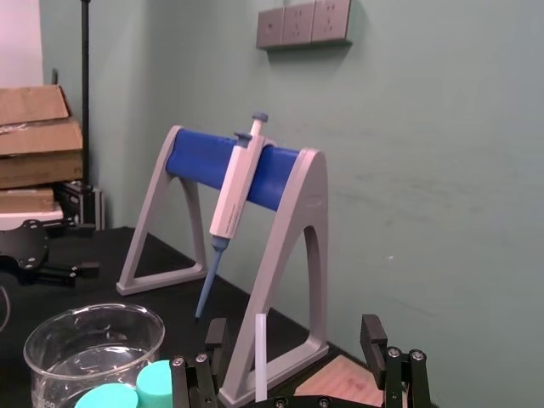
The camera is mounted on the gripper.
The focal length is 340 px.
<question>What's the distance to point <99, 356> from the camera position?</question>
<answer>Roughly 0.274 m</answer>
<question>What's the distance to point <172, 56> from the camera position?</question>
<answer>Roughly 1.159 m</answer>
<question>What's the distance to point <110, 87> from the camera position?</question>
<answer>Roughly 1.508 m</answer>
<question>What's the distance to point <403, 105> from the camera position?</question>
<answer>Roughly 0.659 m</answer>
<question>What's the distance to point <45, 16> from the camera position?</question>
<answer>Roughly 2.023 m</answer>
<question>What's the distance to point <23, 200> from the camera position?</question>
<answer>Roughly 1.513 m</answer>
